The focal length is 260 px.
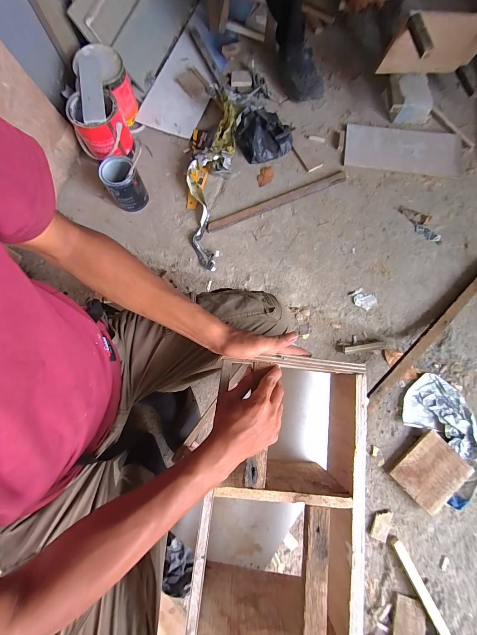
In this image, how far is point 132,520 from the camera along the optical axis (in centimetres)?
29.0

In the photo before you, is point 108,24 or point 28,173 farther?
point 108,24

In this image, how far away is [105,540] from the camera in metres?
0.277

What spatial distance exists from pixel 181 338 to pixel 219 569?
0.414m

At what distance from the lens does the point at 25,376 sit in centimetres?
21.1

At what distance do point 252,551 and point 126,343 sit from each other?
456 millimetres

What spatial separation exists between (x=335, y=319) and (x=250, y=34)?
3.937 feet

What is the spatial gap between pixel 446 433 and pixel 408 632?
0.506 m

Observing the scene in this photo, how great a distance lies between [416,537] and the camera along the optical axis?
71.1 cm

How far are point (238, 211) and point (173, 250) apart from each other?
0.255 m

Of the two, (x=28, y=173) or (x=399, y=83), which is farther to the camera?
(x=399, y=83)

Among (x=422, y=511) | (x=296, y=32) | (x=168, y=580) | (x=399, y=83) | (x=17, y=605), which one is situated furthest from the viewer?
(x=399, y=83)

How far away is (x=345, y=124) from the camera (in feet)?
3.112

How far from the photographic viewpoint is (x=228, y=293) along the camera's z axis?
20.79 inches

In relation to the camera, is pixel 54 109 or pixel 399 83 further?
pixel 399 83

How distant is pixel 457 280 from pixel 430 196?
1.027ft

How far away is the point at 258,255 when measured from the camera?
845 mm

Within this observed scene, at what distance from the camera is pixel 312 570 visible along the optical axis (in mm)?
353

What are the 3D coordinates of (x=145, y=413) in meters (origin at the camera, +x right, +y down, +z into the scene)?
(-0.279, 0.287, 0.771)

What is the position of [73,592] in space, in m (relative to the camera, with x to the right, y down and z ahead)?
(-0.164, 0.273, 0.256)

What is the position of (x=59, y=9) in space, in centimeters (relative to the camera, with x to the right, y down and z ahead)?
(-53.8, -92.6, 77.3)

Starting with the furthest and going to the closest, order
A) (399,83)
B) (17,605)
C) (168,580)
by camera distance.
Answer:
(399,83), (168,580), (17,605)

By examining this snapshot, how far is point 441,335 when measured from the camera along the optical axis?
80.3 cm
